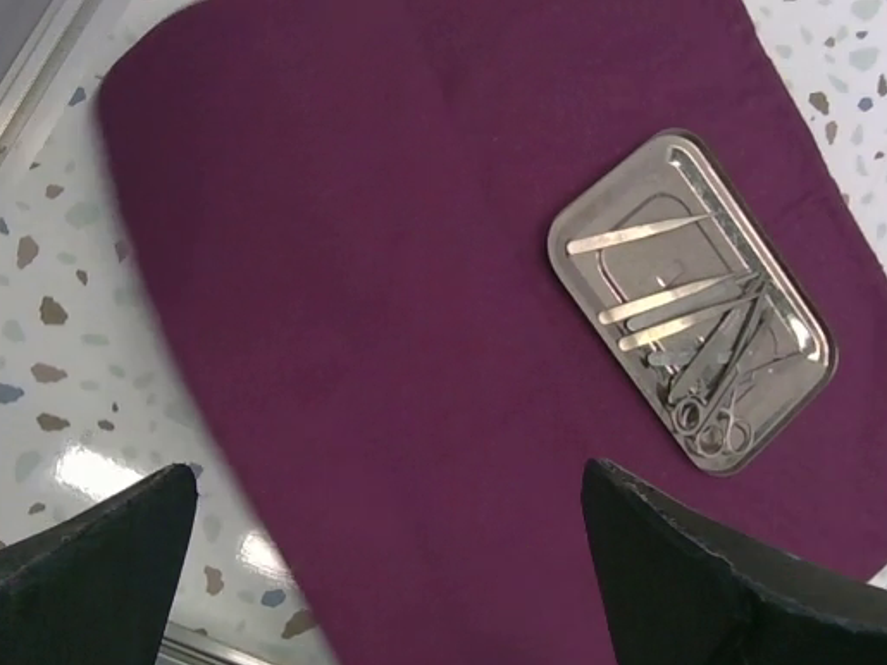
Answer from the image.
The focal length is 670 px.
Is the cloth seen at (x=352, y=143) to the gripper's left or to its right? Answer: Left
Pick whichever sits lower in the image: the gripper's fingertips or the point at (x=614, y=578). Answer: The point at (x=614, y=578)
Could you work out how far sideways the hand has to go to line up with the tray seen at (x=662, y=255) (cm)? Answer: 19.3 cm right
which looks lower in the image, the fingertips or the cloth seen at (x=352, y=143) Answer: The fingertips
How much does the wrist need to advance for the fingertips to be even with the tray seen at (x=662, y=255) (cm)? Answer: 32.3 cm
